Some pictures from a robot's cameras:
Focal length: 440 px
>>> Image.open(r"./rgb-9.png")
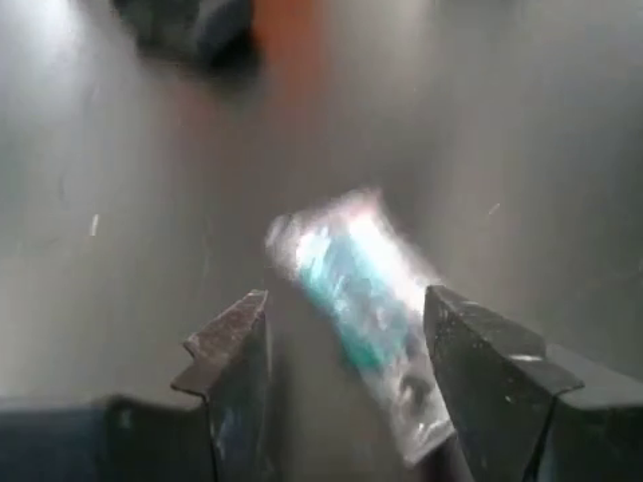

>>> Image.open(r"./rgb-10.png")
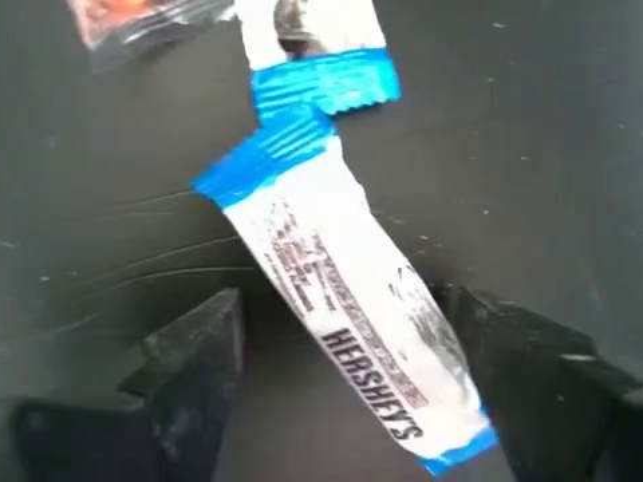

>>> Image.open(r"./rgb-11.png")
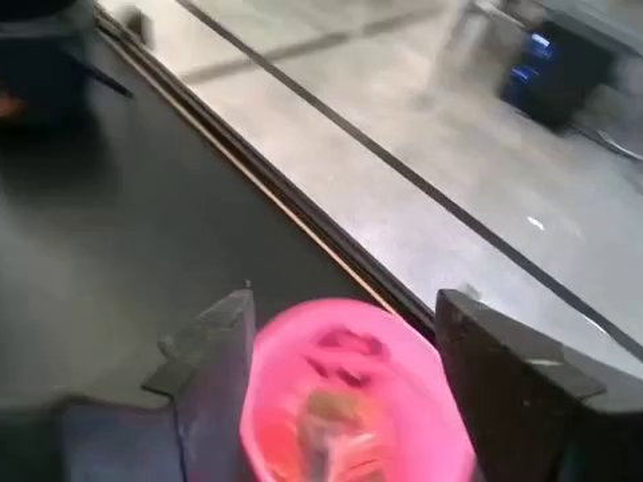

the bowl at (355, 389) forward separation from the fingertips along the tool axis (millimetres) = 200
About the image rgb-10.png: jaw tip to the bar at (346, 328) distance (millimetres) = 10
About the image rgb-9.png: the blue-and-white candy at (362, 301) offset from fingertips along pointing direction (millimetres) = 24
